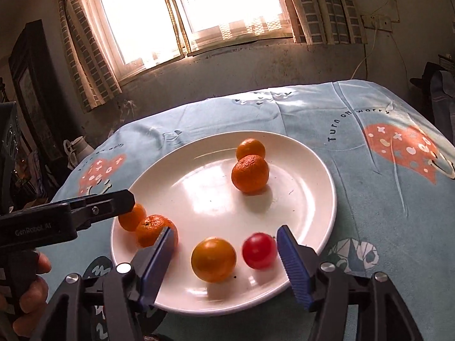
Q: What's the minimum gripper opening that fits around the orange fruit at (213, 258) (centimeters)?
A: 3.6cm.
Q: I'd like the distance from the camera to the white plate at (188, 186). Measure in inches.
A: 10.6in.
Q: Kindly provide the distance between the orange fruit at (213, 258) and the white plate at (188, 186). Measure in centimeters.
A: 14.5cm.
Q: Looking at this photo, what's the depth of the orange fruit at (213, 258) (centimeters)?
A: 14.0cm.
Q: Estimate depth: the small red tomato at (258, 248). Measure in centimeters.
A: 14.1cm.
